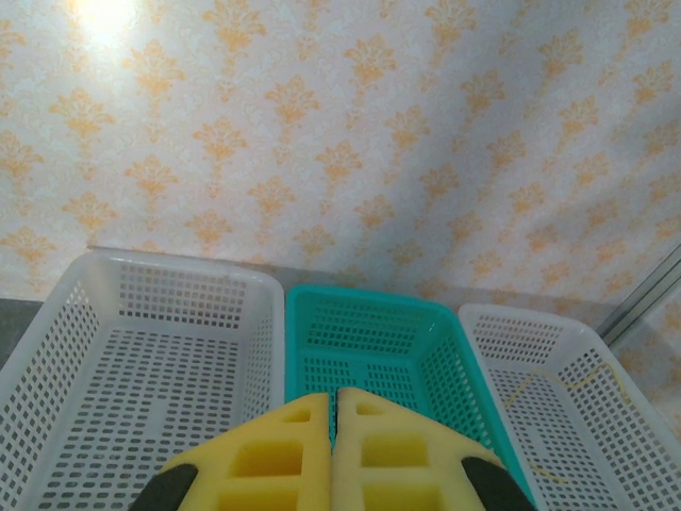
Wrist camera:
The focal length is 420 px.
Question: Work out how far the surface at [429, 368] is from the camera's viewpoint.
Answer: 63.5 cm

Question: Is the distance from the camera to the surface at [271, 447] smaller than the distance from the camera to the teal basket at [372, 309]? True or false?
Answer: true

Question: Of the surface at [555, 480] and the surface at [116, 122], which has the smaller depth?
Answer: the surface at [116, 122]

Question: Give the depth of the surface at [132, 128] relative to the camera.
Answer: 45.3 cm

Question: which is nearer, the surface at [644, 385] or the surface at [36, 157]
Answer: the surface at [36, 157]

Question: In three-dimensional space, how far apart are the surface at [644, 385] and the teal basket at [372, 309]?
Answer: 56.1 cm

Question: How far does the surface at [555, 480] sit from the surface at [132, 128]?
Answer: 70.3 cm

